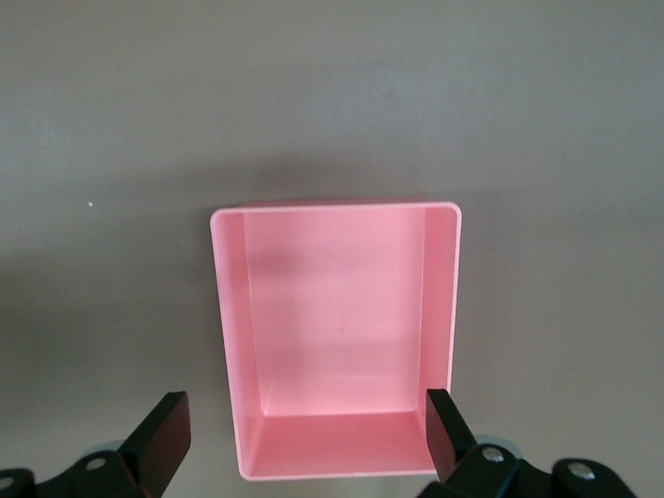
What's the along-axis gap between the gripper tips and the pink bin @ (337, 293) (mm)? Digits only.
345
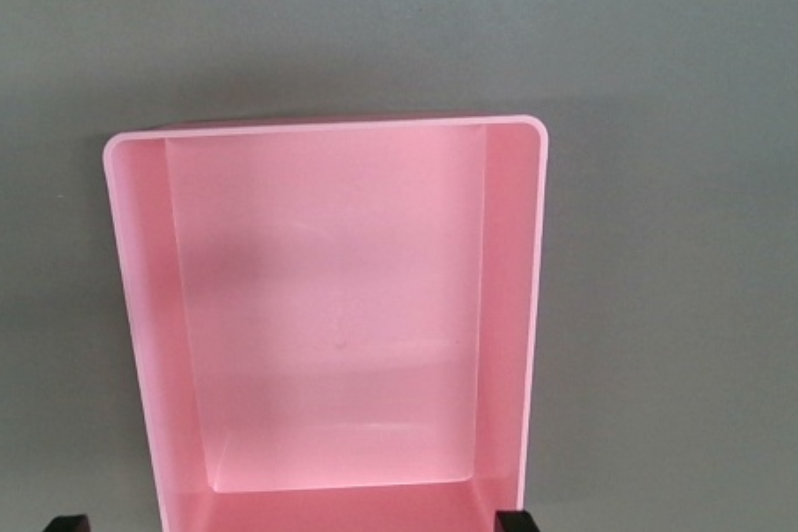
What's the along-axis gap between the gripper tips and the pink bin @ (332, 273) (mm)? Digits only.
338
